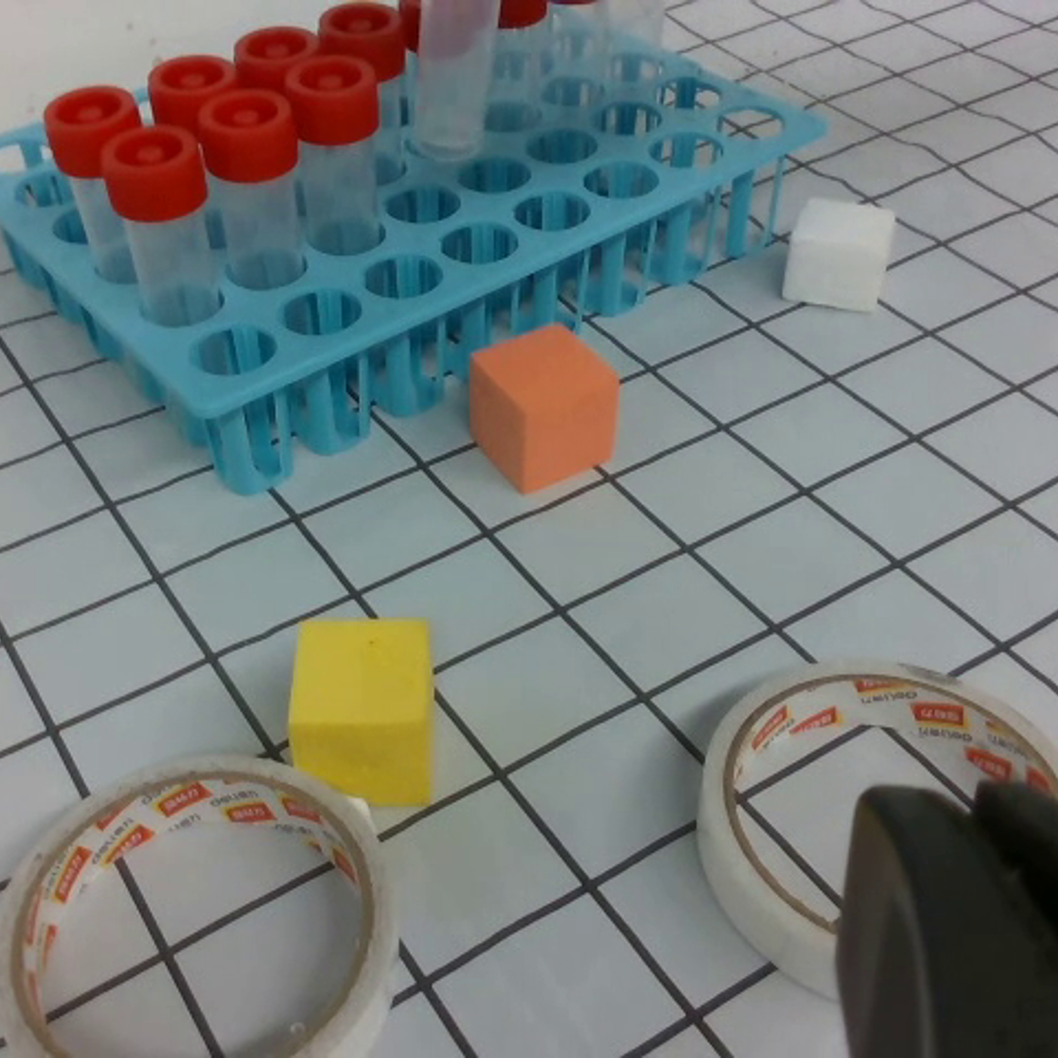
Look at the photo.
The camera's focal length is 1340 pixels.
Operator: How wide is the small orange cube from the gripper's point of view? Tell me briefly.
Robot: Roughly 2.1 inches.
